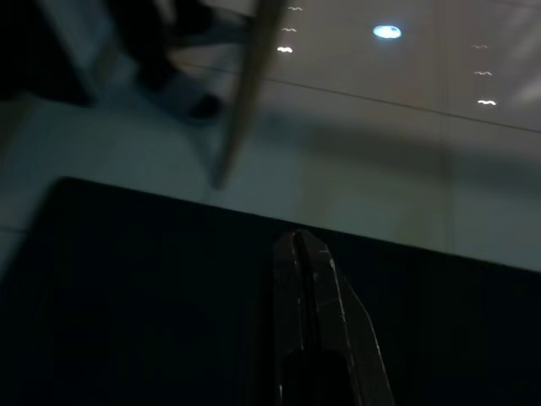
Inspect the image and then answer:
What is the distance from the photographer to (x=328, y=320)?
71 millimetres

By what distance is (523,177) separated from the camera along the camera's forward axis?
2.714ft

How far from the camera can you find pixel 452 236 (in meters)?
0.751

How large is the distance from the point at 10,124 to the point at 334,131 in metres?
0.779

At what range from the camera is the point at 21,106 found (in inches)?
31.92

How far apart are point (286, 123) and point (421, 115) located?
0.363m

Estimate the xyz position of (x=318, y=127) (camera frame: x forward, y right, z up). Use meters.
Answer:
(0.839, 0.117, 0.194)

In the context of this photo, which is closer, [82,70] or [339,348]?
[339,348]

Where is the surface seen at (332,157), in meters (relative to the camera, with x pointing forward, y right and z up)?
(0.809, 0.148, 0.114)

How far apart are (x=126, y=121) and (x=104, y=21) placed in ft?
0.841

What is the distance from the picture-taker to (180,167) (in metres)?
0.770

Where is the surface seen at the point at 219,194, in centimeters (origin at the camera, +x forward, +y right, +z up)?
(73.6, -11.3, 2.2)

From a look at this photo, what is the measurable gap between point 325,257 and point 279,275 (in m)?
0.013

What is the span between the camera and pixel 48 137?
0.788 metres

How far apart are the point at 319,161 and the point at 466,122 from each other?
426 mm

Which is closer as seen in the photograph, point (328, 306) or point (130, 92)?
point (328, 306)

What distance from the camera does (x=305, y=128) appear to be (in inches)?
32.83

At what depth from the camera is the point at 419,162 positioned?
824 millimetres

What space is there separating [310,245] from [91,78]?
0.910m

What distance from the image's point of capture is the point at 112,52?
86.6cm

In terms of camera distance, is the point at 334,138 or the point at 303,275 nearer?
the point at 303,275
